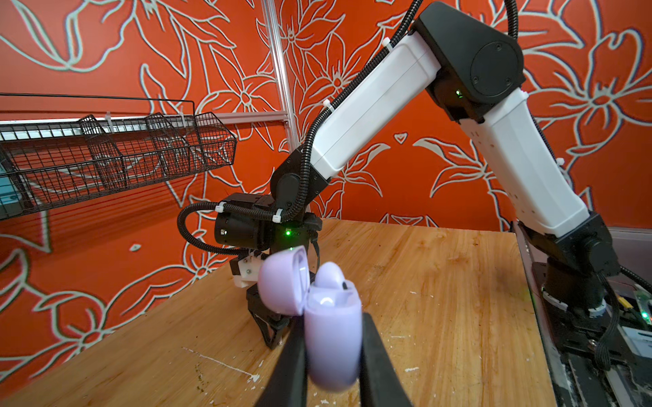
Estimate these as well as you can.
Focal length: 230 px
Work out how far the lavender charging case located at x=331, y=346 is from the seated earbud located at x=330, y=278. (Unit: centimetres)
Straight line: 2 cm.
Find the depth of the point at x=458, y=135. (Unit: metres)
The point at x=458, y=135 sits about 0.65 m away.
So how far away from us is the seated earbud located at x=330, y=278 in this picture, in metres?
The depth is 0.08 m.
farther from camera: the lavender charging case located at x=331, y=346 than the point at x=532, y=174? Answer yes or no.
No
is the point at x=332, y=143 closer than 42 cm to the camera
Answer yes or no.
Yes
